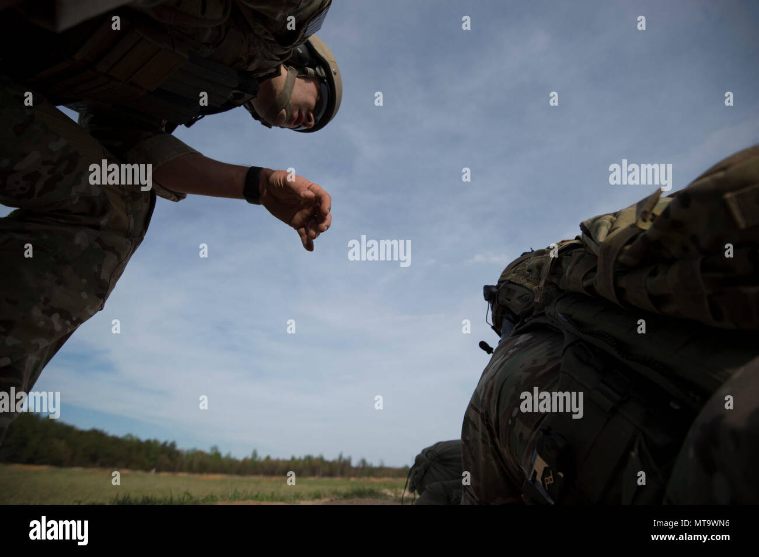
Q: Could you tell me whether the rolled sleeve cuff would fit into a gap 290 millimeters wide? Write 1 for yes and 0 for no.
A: 1
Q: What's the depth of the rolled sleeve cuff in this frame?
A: About 941 millimeters.
